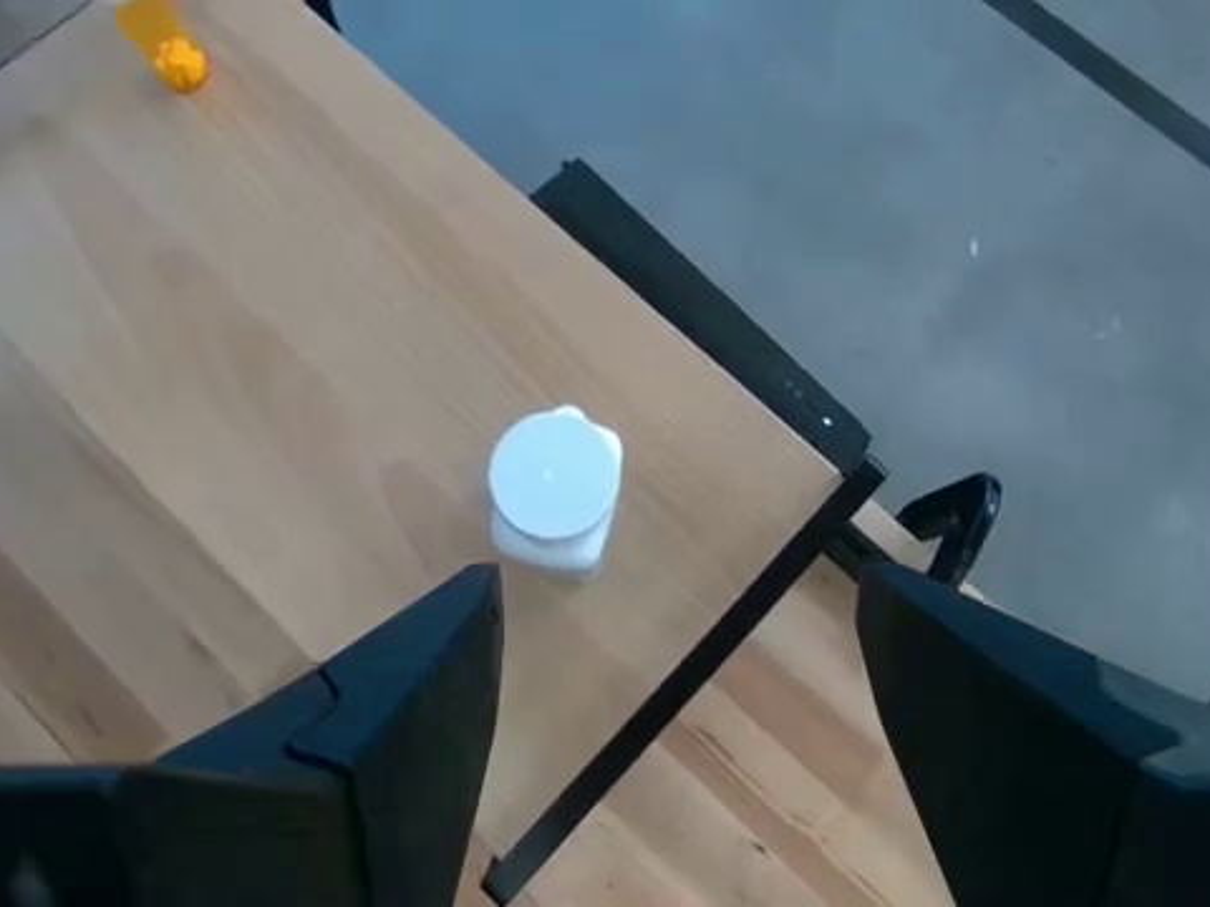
Which way, left or right, would the white bottle at [558, 452] travel in the picture if someone kicked it straight away from the orange bottle at [160, 41]? Right.
If the image were mirrored left-to-right, which side would the orange bottle at [160, 41] be on relative to the white bottle at [558, 452], right or left? Right.
